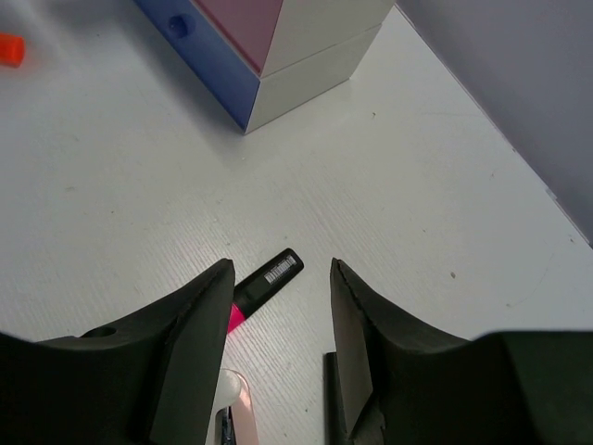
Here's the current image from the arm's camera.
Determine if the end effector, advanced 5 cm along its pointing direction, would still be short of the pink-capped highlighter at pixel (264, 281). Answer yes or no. yes
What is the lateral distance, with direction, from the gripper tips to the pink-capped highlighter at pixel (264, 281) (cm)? left 2.2 cm
